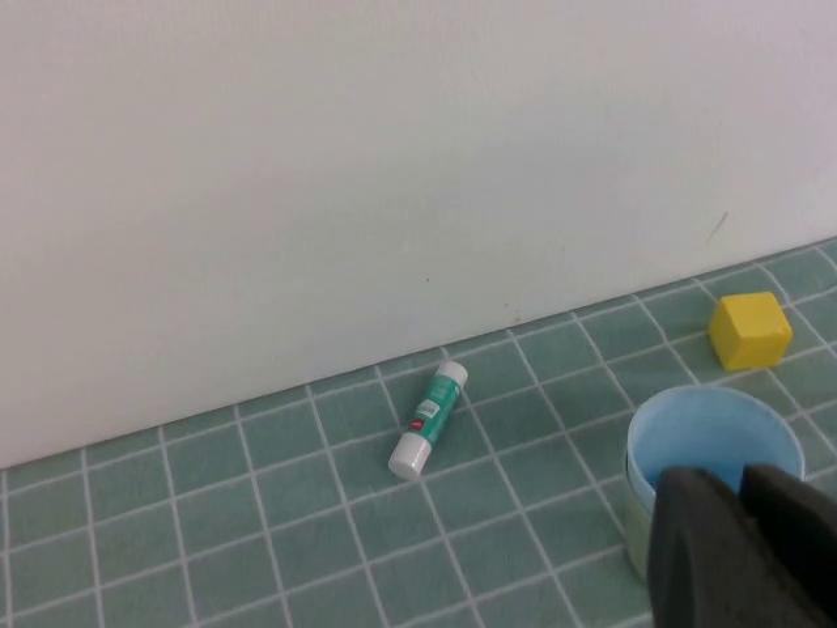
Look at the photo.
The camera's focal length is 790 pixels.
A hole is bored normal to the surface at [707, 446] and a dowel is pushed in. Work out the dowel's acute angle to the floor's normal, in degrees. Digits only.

65

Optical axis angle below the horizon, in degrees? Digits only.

48

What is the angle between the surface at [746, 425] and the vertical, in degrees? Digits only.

23

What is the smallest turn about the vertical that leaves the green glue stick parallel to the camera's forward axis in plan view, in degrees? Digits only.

29

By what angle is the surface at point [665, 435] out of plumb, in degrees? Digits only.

25

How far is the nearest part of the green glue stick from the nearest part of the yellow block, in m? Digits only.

0.17

